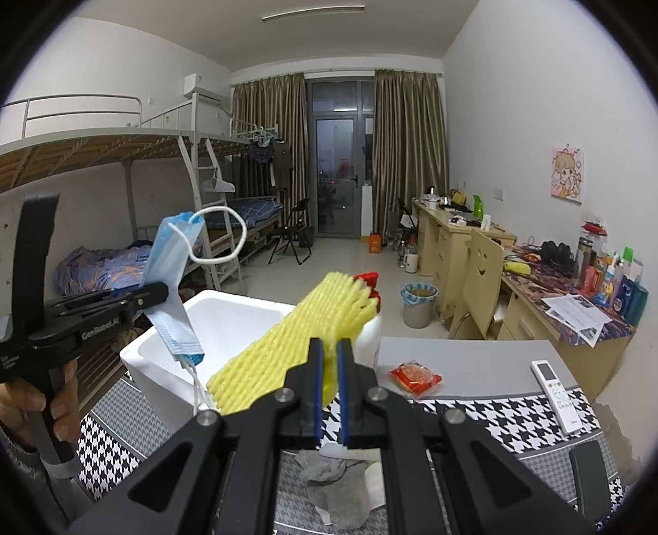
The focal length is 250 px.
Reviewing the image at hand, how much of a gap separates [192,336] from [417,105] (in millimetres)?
3922

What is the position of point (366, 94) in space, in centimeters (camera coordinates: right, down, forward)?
(55.1, -279.2, 302.3)

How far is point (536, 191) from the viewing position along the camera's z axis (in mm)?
1153

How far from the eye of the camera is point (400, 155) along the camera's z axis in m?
3.185

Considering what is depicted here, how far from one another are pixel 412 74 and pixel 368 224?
2509 mm

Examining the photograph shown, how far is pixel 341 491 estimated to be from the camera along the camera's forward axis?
0.636ft

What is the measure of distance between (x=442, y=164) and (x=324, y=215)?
199.1 cm

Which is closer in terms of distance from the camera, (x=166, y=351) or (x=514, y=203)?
(x=166, y=351)

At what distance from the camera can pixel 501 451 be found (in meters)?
0.045

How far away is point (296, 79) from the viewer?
9.519 ft

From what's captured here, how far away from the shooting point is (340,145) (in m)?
3.437

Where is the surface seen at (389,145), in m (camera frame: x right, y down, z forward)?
(0.845, -1.904, 3.146)

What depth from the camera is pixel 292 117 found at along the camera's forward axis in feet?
10.381

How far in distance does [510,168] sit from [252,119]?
11.837 feet

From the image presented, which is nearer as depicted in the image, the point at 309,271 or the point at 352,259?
the point at 309,271

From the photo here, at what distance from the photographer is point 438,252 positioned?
1936 millimetres

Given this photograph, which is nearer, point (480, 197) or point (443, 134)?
point (480, 197)
